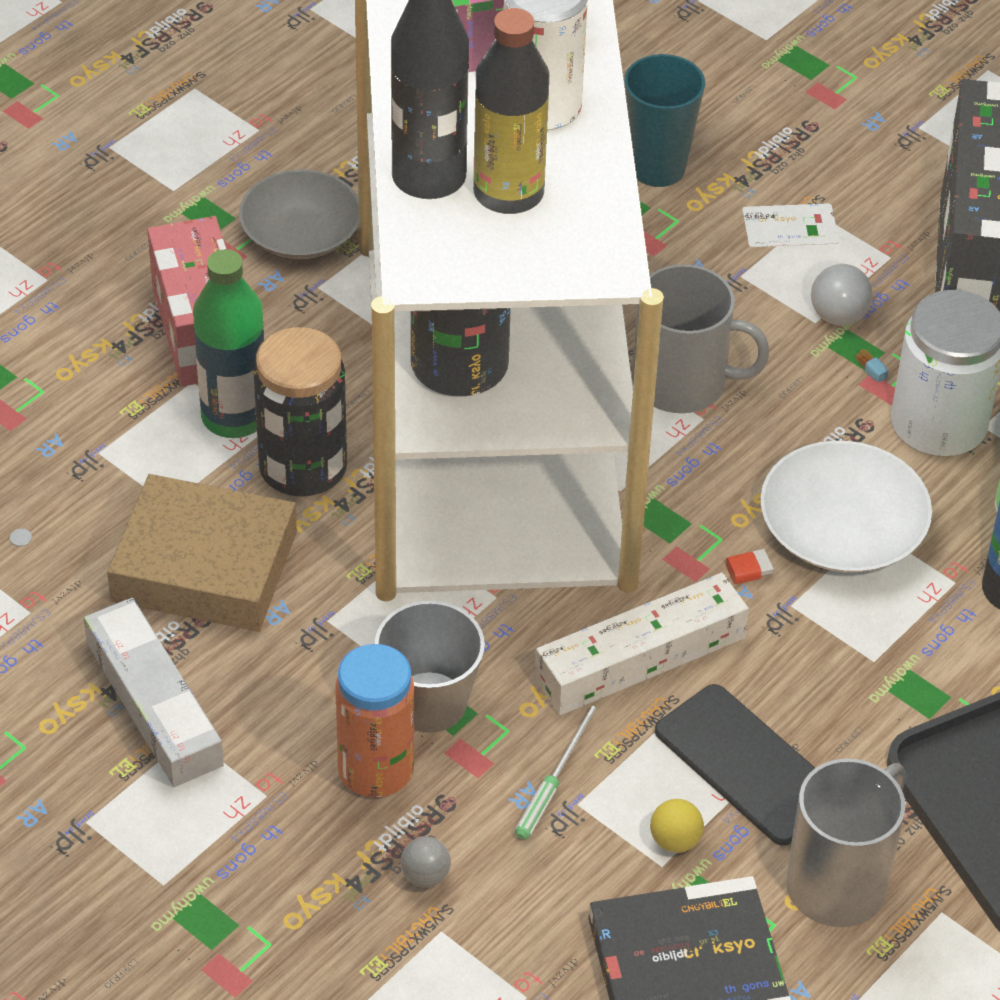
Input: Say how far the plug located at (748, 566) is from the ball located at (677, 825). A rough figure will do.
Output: 0.3 metres
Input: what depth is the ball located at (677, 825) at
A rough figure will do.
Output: 2.4 metres
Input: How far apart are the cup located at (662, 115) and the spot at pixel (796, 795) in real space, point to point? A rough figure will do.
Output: 0.7 metres
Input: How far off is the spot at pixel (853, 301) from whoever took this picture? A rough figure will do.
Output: 2.8 metres
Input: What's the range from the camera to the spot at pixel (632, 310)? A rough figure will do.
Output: 2.9 metres
